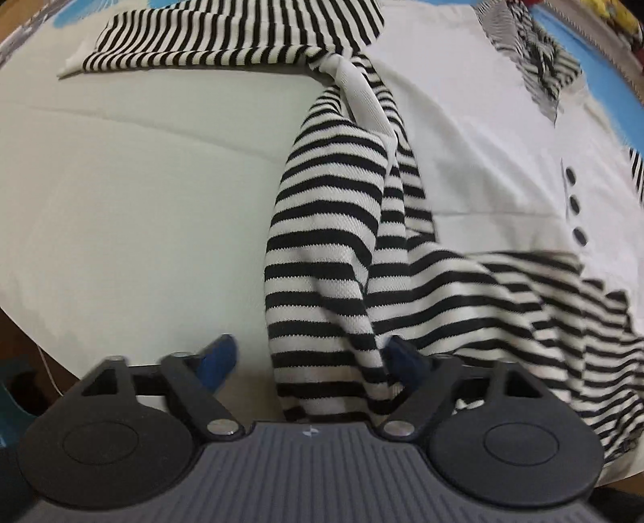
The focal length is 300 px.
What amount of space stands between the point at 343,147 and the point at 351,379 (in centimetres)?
12.8

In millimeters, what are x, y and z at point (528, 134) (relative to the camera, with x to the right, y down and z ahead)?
(238, -149, 247)

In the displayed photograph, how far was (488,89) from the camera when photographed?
26.0cm

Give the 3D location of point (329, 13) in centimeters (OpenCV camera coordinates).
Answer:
(1.4, -28.2, 24.3)

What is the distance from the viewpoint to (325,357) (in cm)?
14.0

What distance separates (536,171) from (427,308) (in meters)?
0.20

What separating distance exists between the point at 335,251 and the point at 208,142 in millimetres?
143

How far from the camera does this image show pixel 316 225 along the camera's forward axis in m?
0.15

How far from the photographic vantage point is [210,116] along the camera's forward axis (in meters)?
0.21

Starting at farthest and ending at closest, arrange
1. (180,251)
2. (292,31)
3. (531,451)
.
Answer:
(292,31) > (180,251) > (531,451)

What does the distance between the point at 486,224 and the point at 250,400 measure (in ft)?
0.71

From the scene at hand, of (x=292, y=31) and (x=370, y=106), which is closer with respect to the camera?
(x=370, y=106)

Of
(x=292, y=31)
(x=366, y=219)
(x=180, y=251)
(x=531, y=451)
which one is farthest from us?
(x=292, y=31)

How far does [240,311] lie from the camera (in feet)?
0.58

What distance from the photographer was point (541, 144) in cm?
24.5

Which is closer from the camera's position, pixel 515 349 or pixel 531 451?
pixel 531 451

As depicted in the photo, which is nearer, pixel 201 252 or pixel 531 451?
pixel 531 451

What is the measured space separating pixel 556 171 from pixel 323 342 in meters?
0.31

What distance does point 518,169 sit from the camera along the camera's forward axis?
0.21 metres

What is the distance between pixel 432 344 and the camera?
16.0 centimetres

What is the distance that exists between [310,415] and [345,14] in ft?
1.24

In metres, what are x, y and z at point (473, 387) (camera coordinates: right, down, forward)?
(0.049, 0.037, 0.078)

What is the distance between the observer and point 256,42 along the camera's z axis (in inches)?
9.11
